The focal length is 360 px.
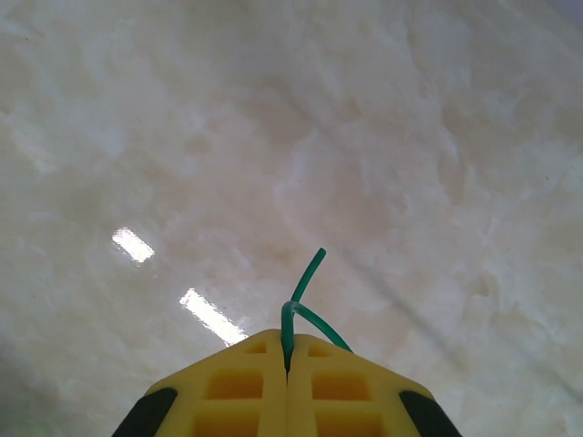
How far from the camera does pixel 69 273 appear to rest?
191mm

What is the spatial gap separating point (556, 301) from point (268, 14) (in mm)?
219

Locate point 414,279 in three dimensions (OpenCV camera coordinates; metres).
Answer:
(0.071, 0.032, 0.196)

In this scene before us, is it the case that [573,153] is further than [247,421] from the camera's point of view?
Yes

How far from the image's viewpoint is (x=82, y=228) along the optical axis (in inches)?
7.34

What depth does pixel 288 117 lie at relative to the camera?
0.179 m

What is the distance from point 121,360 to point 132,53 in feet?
0.538

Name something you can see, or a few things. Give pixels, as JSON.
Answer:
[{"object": "green cable", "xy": [307, 278]}]

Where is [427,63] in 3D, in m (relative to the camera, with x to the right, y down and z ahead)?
(0.070, -0.078, 0.176)

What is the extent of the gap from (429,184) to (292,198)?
0.236 ft

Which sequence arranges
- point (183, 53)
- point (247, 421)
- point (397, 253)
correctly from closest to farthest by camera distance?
point (247, 421), point (183, 53), point (397, 253)

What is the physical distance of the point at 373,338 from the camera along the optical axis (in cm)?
20.2

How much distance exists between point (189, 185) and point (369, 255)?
101mm

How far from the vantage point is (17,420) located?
20.6 cm

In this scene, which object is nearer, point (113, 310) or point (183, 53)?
point (183, 53)

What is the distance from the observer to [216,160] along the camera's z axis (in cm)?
18.2

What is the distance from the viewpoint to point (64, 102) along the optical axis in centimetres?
17.5

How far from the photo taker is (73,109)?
176mm
